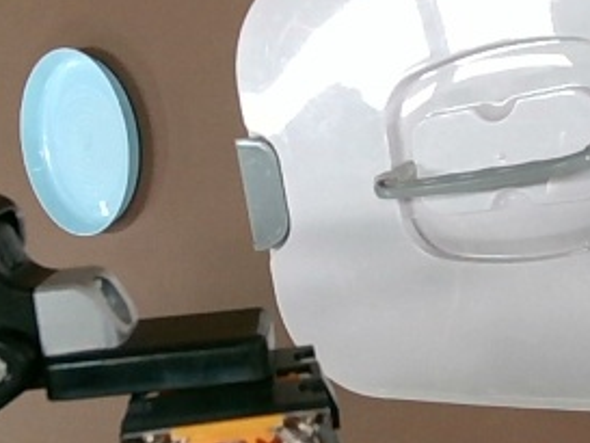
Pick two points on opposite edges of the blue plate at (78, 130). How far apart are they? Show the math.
Physical size ~ 18.1 cm
Edge pixels: (57, 51), (102, 229)
Size in the image = sqrt((102 - 57)**2 + (229 - 51)**2) = 184 px
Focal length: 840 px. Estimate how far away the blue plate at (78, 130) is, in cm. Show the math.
Depth = focal length * physical size / size in the image = 840 * 18.1 / 184 = 82.6 cm
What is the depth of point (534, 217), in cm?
37.1
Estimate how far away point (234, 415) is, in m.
0.133
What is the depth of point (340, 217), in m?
0.440
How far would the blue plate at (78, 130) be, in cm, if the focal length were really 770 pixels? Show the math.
Depth = focal length * physical size / size in the image = 770 * 18.1 / 184 = 75.7 cm
